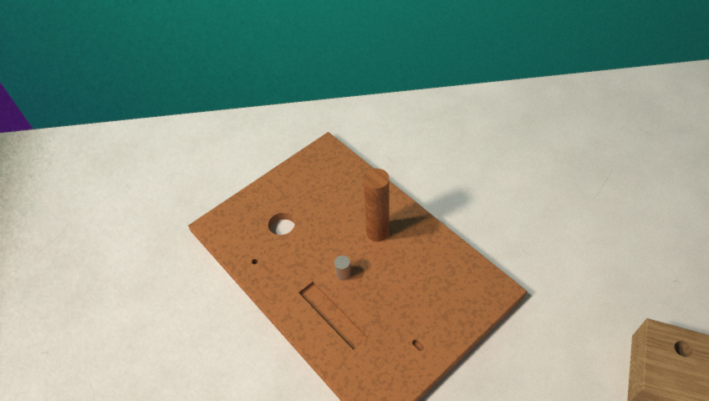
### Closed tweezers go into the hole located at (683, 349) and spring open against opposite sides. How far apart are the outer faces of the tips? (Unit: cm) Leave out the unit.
0.9

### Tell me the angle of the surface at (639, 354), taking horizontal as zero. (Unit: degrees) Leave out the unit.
90

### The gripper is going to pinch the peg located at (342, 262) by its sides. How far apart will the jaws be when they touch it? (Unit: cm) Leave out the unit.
1.0

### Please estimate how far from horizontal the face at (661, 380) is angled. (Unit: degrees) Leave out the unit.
0

